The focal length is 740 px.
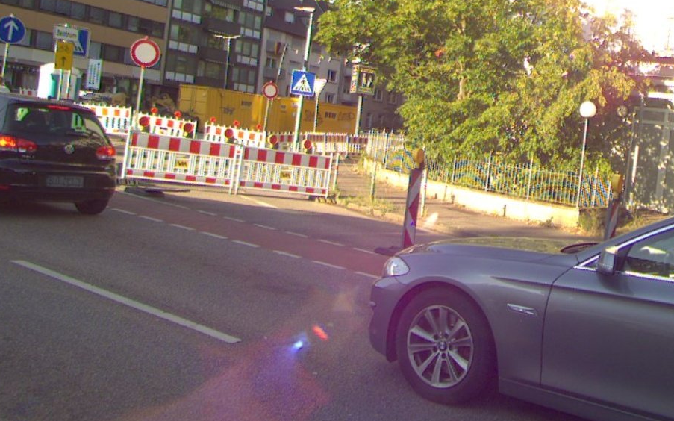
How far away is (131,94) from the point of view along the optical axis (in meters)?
42.0

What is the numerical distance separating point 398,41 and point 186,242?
15158 millimetres

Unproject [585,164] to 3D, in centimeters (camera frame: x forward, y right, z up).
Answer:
(1660, 581, 102)

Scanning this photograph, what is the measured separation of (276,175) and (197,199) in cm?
759

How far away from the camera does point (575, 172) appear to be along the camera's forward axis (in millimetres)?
16602

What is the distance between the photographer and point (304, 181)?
2112 cm

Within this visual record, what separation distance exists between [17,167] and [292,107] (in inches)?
1662

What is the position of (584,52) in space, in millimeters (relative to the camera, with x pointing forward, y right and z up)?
(16212, 5702, 3520)

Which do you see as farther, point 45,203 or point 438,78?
point 438,78

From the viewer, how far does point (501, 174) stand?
18.0 metres

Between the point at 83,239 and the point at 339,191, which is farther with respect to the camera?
the point at 339,191

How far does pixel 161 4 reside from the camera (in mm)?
71115

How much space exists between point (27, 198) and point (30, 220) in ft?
0.91

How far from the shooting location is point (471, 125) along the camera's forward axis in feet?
57.9

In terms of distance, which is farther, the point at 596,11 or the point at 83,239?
the point at 596,11

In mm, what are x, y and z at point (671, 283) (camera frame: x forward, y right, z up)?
(3591, 1713, -374)

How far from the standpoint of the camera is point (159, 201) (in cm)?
1379

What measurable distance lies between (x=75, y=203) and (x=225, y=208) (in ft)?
12.5

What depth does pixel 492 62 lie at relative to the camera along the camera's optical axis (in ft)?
58.9

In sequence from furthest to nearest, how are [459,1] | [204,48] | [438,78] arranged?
[204,48] → [438,78] → [459,1]

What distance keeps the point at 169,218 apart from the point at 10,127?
271cm

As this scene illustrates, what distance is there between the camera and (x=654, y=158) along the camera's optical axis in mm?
18815

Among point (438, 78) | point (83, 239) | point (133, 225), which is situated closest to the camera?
point (83, 239)
